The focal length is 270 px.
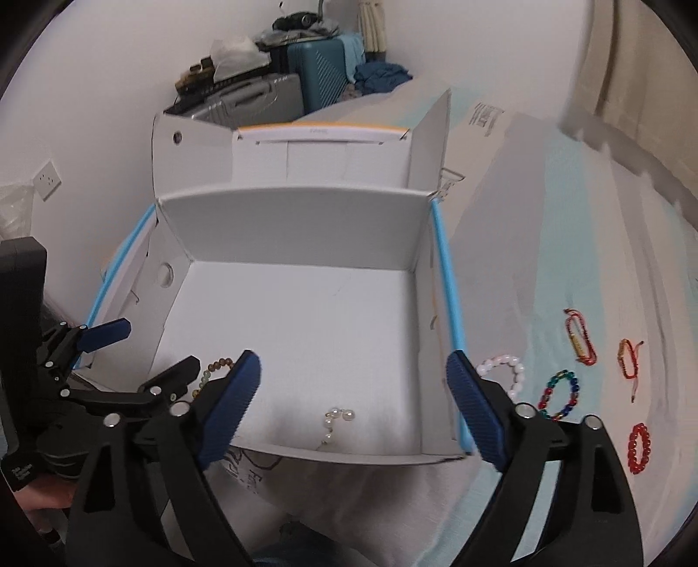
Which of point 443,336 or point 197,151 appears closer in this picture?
point 443,336

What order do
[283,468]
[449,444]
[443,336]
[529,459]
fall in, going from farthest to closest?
[283,468] > [443,336] > [449,444] > [529,459]

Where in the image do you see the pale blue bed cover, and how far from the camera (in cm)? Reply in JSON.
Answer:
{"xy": [567, 262], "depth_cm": 35.8}

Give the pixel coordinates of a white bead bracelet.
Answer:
(506,371)

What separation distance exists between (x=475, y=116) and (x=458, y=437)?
951mm

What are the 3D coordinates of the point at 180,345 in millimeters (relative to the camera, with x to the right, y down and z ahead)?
(-220, 77, 276)

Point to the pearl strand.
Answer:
(350, 415)

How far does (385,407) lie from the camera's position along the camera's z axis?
244 millimetres

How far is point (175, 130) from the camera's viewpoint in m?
0.267

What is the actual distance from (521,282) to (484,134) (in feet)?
1.909

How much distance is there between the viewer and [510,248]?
0.373m

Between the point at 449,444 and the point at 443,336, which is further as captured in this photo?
the point at 443,336

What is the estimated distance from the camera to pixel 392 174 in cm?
45.4

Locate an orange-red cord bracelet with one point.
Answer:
(631, 360)

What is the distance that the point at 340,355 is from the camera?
277mm

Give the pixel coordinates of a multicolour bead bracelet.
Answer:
(561, 395)

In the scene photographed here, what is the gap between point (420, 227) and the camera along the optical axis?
0.921 ft

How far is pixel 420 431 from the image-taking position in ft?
0.748

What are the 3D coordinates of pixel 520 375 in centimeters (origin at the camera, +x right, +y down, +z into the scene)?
(18.3, 10.2, 24.7)

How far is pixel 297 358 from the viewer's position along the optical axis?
0.274 m

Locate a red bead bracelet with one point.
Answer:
(639, 447)

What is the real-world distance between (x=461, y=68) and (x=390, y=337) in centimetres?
115.8

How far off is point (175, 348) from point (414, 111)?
35.38 inches
